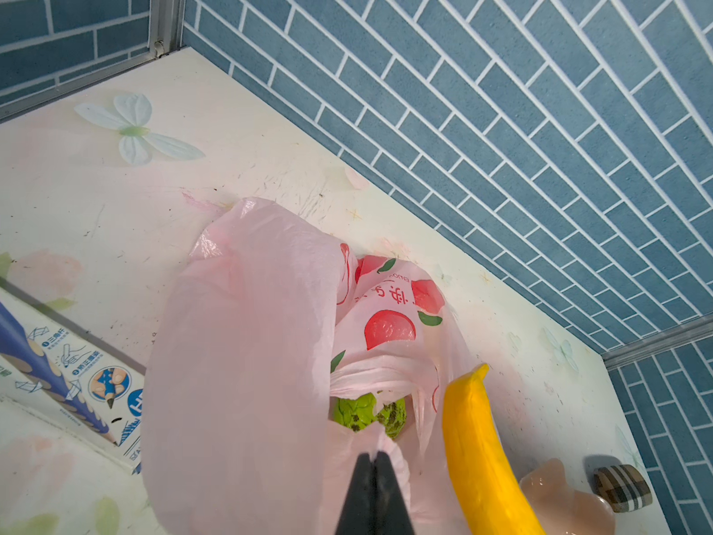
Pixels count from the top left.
Query: Which of point (488, 111) or point (149, 207) is the shorter distance from the camera?
Result: Point (149, 207)
Query: Work out how far point (500, 257) is from the camera's viewpoint. In m, please.
Result: About 0.66 metres
Query: Tell me the distance between the camera and point (529, 158). In m, please.
Result: About 0.52 metres
